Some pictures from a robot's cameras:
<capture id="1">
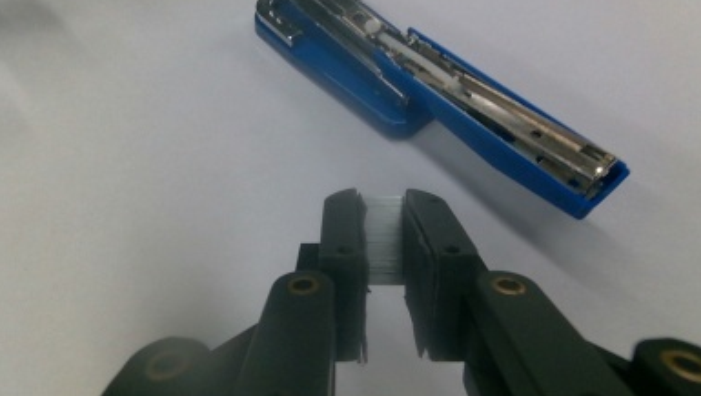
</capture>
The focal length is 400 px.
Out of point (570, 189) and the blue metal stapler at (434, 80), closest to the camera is point (570, 189).
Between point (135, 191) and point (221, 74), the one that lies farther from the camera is point (221, 74).
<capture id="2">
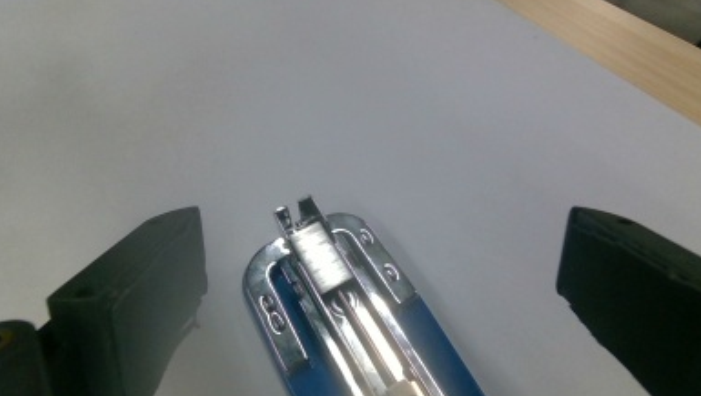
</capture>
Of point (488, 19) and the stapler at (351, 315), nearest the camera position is the stapler at (351, 315).
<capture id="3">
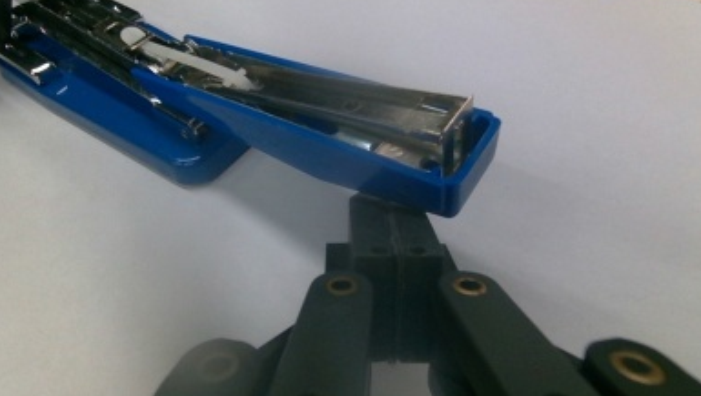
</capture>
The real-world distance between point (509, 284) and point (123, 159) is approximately 0.141 meters.
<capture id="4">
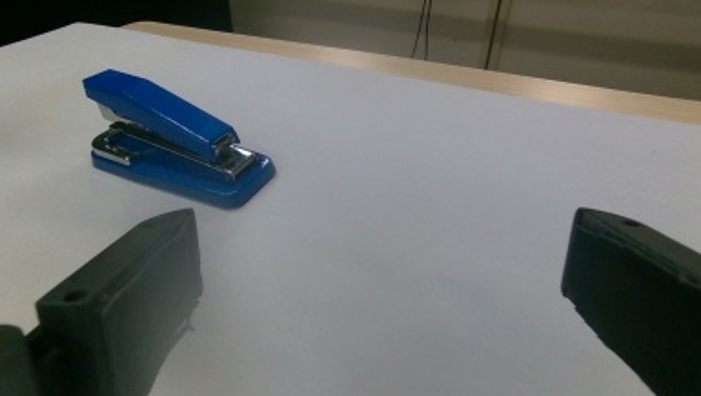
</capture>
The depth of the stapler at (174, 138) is 0.245 meters.
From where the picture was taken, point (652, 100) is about 0.386 meters away.
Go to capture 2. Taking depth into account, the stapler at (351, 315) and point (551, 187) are 0.118 meters apart.
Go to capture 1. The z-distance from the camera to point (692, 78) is 0.197 meters.
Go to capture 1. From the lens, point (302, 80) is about 0.223 meters away.
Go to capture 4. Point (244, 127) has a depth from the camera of 0.318 meters.
